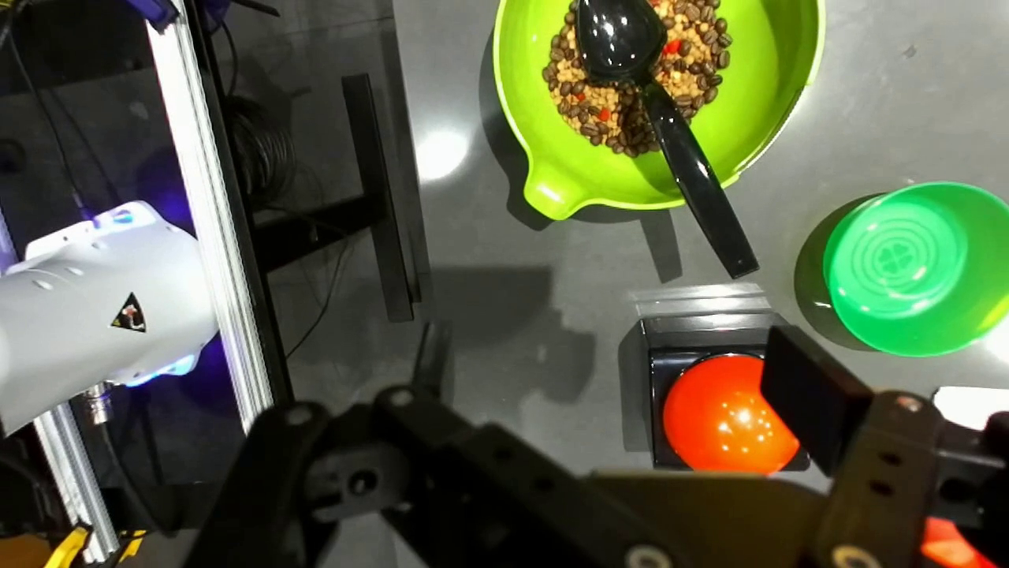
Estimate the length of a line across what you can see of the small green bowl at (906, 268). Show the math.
Physical size ≈ 11.9 cm
Edges: (915, 184), (915, 356)
Apparent size = 356 − 184 = 172 px
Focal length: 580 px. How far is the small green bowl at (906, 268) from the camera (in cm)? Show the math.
Distance = focal length × physical size ÷ apparent size = 580 × 11.9 ÷ 172 = 40.1 cm
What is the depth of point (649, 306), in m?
0.466
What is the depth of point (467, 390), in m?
0.510
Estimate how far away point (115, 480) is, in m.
0.684
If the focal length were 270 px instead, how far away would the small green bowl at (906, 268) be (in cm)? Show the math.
Distance = focal length × physical size ÷ apparent size = 270 × 11.9 ÷ 172 = 18.7 cm
